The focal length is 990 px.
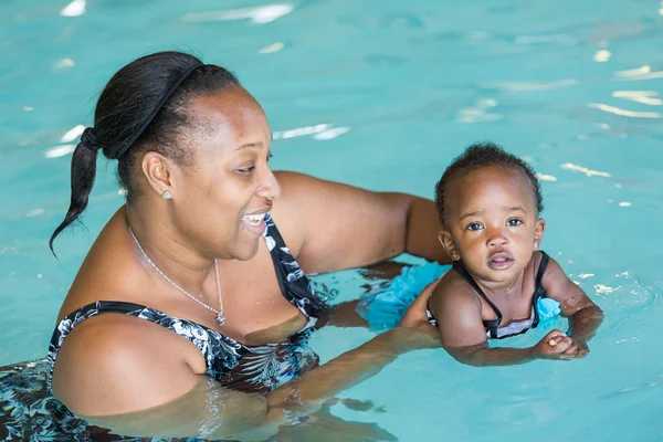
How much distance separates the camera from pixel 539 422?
9.75 ft

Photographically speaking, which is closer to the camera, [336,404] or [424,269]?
[336,404]

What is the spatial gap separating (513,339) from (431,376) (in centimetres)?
28

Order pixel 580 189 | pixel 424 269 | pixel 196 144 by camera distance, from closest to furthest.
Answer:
1. pixel 196 144
2. pixel 424 269
3. pixel 580 189

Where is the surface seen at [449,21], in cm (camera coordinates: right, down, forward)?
(71, -121, 599)

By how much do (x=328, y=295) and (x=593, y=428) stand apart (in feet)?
3.41

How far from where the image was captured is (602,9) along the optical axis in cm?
604

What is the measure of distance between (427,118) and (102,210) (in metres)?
1.74

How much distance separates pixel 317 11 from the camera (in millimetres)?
6098

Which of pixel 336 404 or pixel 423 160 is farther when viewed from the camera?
pixel 423 160

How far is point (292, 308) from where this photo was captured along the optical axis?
3238 mm

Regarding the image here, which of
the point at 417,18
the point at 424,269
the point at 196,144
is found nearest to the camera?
the point at 196,144

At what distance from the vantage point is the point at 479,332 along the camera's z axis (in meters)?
3.03

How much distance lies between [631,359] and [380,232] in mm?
938

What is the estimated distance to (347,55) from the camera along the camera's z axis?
5691mm

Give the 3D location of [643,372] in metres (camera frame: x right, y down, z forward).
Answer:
(0.99, 0.48, 3.15)

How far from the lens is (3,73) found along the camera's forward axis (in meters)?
5.54

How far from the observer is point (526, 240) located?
3002 mm

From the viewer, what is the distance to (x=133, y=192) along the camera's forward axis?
9.00 ft

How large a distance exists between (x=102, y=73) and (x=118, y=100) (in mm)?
3017

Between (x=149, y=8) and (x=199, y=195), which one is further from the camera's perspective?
(x=149, y=8)

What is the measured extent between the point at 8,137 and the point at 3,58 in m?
0.85

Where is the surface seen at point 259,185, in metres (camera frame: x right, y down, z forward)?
(-0.20, -0.10, 2.69)
